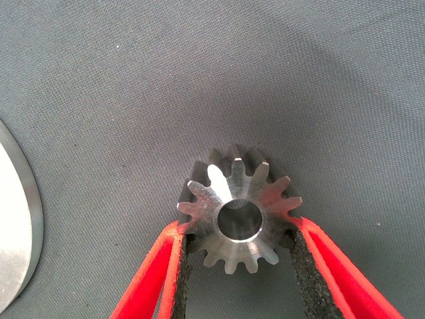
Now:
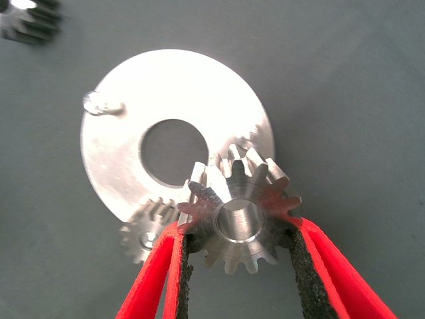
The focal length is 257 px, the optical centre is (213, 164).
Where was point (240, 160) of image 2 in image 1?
moved
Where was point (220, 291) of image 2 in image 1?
out of view
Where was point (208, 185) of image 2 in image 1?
moved
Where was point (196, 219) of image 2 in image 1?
moved
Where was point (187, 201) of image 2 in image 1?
moved
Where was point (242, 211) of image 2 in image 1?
moved
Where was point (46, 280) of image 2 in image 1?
out of view
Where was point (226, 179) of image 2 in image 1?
moved
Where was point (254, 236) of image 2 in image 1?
moved
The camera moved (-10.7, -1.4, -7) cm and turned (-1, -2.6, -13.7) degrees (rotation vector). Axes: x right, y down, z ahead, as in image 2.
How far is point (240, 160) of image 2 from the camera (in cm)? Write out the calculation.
In image 1: it moved, so can't triangulate
Depth by eye ≈ 7.9 cm
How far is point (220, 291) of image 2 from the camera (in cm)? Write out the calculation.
In image 1: out of view, so can't triangulate
Depth by eye ≈ 21.2 cm
